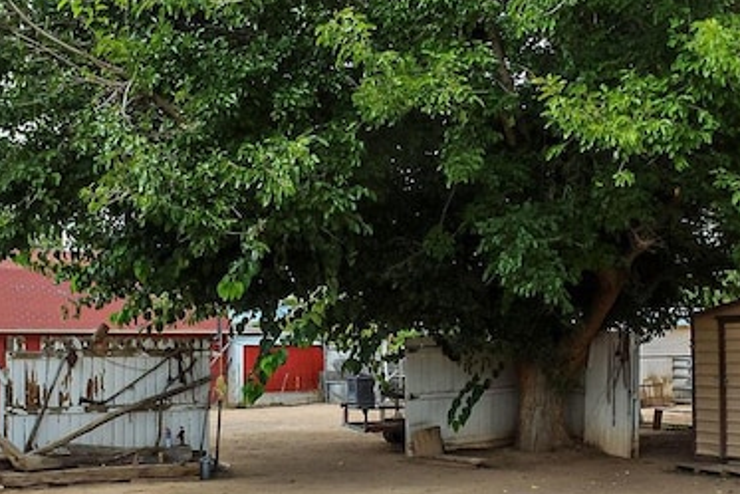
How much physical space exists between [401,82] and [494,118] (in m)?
2.47

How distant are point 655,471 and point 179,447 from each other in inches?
251

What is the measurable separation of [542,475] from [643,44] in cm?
588

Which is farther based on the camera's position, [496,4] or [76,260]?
[76,260]

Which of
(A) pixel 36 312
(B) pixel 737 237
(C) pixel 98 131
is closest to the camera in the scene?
(C) pixel 98 131

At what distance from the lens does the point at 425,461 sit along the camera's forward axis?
14666 mm

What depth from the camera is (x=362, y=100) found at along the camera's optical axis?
9164 mm

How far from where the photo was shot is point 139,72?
9.62m

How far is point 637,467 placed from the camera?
13569mm

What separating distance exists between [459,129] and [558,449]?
22.2 feet

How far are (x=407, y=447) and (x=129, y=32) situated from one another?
777cm

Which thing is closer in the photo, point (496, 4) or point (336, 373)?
point (496, 4)

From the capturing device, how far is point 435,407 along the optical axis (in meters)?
15.4

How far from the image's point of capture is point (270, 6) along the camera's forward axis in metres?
10.2

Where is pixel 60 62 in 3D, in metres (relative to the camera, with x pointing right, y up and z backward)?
(-3.20, 1.90, -10.73)

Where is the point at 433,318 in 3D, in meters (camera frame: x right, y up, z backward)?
(0.88, -0.99, -14.00)

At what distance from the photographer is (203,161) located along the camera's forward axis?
947 cm

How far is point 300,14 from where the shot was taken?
1031 cm

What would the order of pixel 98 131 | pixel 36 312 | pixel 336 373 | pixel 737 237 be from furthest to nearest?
1. pixel 336 373
2. pixel 36 312
3. pixel 737 237
4. pixel 98 131

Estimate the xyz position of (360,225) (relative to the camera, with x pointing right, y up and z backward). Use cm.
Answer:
(-10, 22, -1038)

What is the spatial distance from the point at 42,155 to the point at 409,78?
4080mm

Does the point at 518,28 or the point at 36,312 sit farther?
the point at 36,312

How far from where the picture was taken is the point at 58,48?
1073 cm
